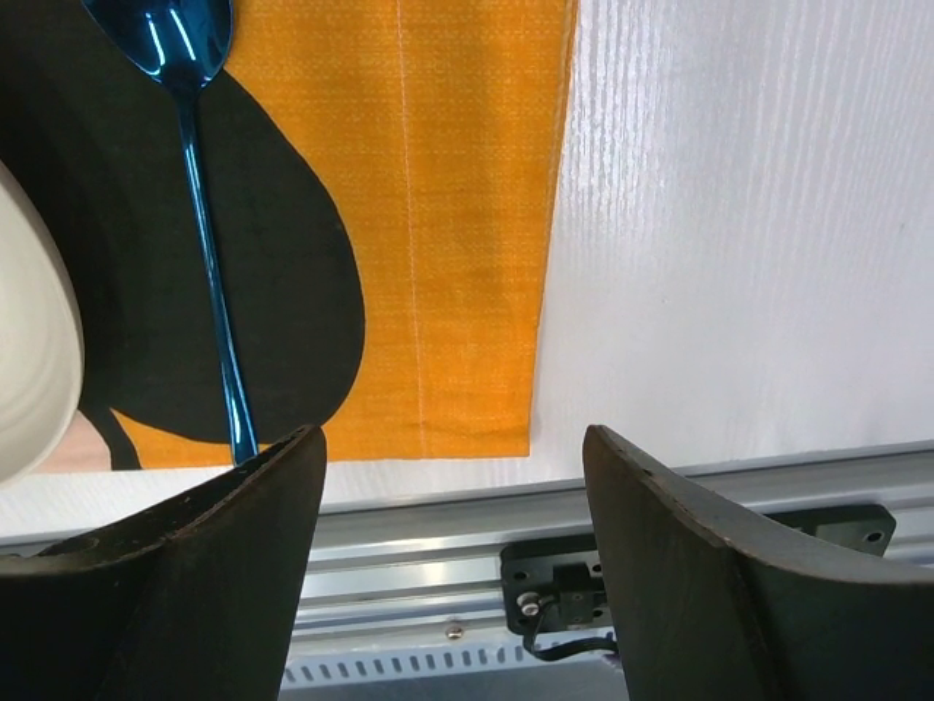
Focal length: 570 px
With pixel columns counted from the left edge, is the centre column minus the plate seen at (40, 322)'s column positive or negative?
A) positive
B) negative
A
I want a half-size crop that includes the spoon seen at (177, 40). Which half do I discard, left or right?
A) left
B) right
B
